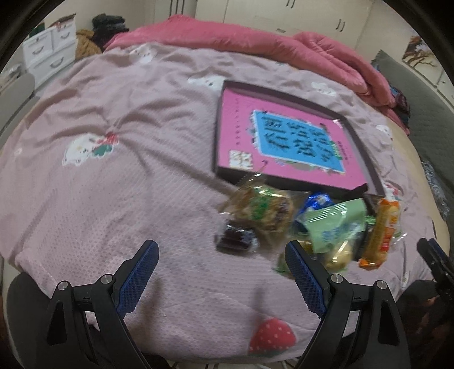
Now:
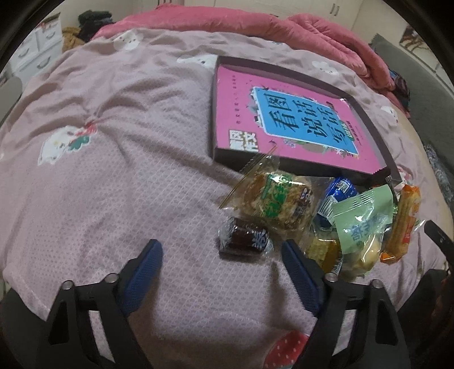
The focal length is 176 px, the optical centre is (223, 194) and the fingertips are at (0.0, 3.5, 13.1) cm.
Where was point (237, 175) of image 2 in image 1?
[233, 188]
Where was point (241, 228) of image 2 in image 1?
[233, 227]
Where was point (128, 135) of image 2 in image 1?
[148, 150]
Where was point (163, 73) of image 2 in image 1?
[176, 94]
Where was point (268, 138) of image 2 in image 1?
[261, 157]
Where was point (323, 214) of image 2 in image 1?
[301, 221]
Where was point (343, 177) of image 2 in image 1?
[323, 192]
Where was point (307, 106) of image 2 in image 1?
[301, 128]
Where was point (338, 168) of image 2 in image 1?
[321, 184]
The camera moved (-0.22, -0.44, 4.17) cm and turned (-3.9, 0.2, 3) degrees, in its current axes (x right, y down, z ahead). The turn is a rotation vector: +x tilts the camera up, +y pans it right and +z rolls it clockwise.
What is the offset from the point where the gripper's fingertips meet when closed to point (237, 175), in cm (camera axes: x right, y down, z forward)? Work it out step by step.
In image 1: (233, 188)
Lens distortion: small
With the camera's turn undone = (233, 188) rotated by (3.9, -0.2, -3) degrees = (232, 175)
Parallax in x = 232 - 237 = -5 px, too small to triangulate
Depth by eye ≈ 14.3 cm
Right of the camera = (x - centre x) * depth / focal length = (237 - 223) * 14.3 / 176 = 1.1 cm
Down from the camera = (y - centre y) * depth / focal length = (175 - 194) * 14.3 / 176 = -1.5 cm
Offset = (right, down, depth) - fingertips = (1.1, -1.5, 14.3) - (0.0, 3.5, 13.1) = (1.1, -5.0, 1.2) cm
Between the fingers? no
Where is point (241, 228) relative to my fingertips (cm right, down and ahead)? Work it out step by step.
In image 1: (233, 227)
Lens distortion: small
With the camera's turn undone = (233, 227) rotated by (3.9, -0.2, -3) degrees = (234, 214)
Parallax in y = 214 - 228 = -14 px
Pixels from centre = 214 - 194 = 20 px
Depth = (focal length * move down - pixels from centre * move ahead) / parallax = (176 * (-0.44) - 20 * 4.17) / (-14) = (-77.44 - 83.4) / (-14) = -160.84 / (-14) = 11.5 cm
Right of the camera = (x - centre x) * depth / focal length = (241 - 223) * 11.5 / 176 = 1.2 cm
Down from the camera = (y - centre y) * depth / focal length = (228 - 194) * 11.5 / 176 = 2.2 cm
Offset = (right, down, depth) - fingertips = (1.2, 2.2, 11.5) - (0.0, 3.5, 13.1) = (1.2, -1.3, -1.6) cm
Between the fingers? maybe
